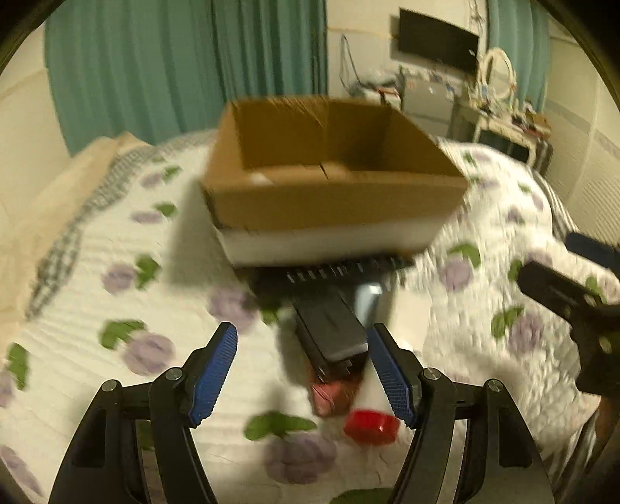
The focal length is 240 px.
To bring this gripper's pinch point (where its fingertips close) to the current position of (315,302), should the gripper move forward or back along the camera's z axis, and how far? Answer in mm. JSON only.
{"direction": "forward", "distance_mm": 63}

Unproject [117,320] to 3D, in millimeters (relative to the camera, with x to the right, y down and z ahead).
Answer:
(-161, 49, 161)

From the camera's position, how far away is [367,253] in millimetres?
210

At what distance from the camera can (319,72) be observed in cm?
148.2

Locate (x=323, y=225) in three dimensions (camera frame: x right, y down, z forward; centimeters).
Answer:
(1.6, -2.9, 17.0)

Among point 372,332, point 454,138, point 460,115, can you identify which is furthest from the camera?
point 454,138

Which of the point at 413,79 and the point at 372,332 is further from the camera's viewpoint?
the point at 413,79

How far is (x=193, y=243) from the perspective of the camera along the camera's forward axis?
0.238 meters

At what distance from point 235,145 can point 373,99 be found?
149.6 cm

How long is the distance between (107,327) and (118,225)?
0.450 feet

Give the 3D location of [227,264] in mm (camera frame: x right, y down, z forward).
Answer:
(-73, -1, 228)

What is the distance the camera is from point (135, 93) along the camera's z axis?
73.6 centimetres

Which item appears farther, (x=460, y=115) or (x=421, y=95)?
(x=460, y=115)

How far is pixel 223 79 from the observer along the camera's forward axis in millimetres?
1500

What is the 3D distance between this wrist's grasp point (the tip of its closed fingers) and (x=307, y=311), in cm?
5.7

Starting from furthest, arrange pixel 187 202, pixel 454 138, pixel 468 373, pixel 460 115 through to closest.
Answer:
pixel 454 138, pixel 460 115, pixel 187 202, pixel 468 373

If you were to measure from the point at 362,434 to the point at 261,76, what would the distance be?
225.1 centimetres

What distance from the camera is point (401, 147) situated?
0.262 metres

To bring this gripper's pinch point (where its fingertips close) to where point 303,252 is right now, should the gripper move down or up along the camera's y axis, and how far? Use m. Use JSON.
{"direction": "up", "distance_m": 0.045}

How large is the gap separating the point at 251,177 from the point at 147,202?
153 millimetres

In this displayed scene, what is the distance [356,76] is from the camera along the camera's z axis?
1441 millimetres

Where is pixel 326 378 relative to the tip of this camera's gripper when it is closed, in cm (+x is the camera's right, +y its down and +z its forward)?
(1.9, 5.0, 3.3)

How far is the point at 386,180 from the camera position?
0.483 feet

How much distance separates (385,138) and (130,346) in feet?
1.274

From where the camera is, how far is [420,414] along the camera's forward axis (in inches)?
2.28

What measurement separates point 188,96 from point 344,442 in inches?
71.05

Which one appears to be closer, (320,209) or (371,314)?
(320,209)
